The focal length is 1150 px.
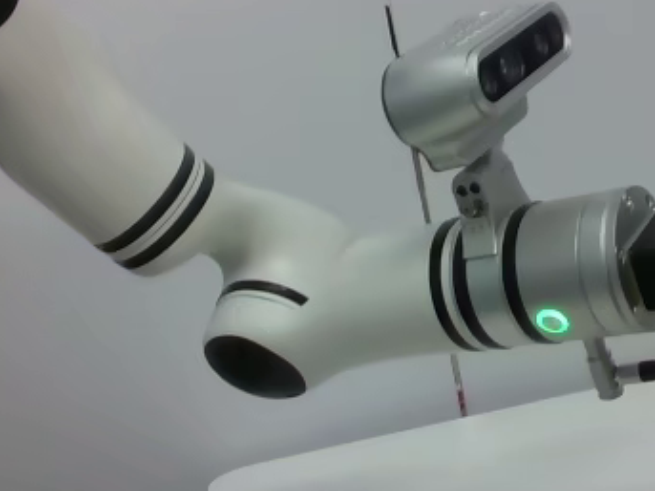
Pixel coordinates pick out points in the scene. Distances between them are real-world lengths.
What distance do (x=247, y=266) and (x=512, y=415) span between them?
31.9 cm

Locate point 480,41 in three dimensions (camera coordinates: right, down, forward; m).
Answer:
(0.062, -0.084, 0.470)

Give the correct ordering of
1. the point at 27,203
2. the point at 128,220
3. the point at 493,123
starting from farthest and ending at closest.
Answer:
1. the point at 27,203
2. the point at 128,220
3. the point at 493,123

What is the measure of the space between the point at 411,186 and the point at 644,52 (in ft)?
0.64

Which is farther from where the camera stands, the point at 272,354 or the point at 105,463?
the point at 105,463

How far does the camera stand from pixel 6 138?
520mm

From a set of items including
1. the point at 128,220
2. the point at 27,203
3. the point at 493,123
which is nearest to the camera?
the point at 493,123

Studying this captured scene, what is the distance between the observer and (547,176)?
83.9 centimetres

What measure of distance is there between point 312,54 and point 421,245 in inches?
12.69

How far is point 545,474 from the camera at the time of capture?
67.9 cm

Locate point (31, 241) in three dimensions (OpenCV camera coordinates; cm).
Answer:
(-20.1, -0.3, 81.8)

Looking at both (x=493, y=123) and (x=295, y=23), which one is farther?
(x=295, y=23)

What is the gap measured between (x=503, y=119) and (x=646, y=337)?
1.364 feet

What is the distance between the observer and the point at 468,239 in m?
0.52

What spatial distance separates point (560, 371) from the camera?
0.85 meters

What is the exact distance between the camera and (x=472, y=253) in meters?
0.51

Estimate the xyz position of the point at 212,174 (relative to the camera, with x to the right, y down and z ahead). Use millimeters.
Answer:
(-55, -34, 570)

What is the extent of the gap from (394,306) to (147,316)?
32.7 centimetres

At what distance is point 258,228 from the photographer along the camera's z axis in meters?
0.57

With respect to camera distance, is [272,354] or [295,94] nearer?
[272,354]

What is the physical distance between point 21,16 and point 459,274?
8.49 inches

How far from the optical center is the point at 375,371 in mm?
838

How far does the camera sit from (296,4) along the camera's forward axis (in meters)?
0.82
